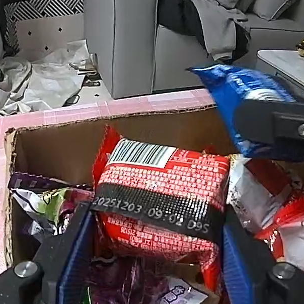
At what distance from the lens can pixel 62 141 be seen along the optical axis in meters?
0.23

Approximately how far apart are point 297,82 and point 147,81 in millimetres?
742

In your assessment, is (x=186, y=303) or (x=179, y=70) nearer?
(x=186, y=303)

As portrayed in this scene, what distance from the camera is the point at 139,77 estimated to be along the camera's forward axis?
1469mm

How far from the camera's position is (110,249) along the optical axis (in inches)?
4.94

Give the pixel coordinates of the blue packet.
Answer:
[238, 86]

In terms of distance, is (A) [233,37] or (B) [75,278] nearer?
(B) [75,278]

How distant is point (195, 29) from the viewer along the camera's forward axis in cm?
137.4

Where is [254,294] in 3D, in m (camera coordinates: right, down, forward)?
(0.027, 0.038, 0.073)

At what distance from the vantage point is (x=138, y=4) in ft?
4.10

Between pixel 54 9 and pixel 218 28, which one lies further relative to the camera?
pixel 54 9

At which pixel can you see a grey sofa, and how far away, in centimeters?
(144, 35), 134.7 centimeters

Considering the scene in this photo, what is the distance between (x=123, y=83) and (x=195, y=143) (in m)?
1.25

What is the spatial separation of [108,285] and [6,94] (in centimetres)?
162.1

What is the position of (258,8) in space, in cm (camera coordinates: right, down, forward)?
(74.2, -98.9, 189.9)

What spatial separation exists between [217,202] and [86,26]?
2.17m

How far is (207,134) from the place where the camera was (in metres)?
0.27

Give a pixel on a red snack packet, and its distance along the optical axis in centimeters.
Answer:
(164, 201), 11.1 centimeters

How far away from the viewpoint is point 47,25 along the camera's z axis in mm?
2043

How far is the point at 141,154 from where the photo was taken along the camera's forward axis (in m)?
0.13
